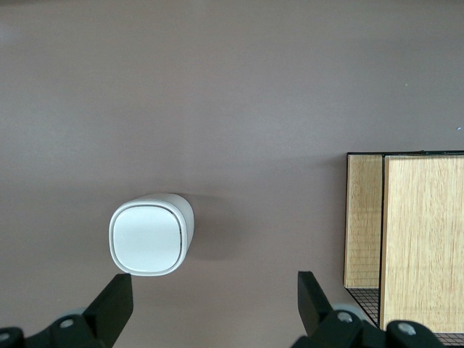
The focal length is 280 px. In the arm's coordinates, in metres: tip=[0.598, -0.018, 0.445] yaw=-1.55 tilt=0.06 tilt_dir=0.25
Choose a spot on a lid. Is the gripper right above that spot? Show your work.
Lid: at (146, 237)
Where the gripper would land: (235, 185)
Offset right in the image ≈ -0.150 m
Offset up in the image ≈ -0.073 m
Image right, in the arm's axes = (cos(yaw), sin(yaw)) = (cos(-1.55), sin(-1.55)) = (0.021, -1.000)
Image up, in the arm's axes = (-sin(yaw), cos(yaw)) = (1.000, 0.021)
Move = offset right * image right + offset up * image up = -0.150 * (0.021, -1.000) + (-0.073) * (1.000, 0.021) = (-0.076, 0.148) m
New position = tip + move = (0.598, -0.018) + (-0.076, 0.148) = (0.522, 0.130) m
Length of the move = sqrt((-0.076)^2 + 0.148^2) = 0.166 m
Lined up (within 0.02 m)? 0.166 >= 0.02, so no
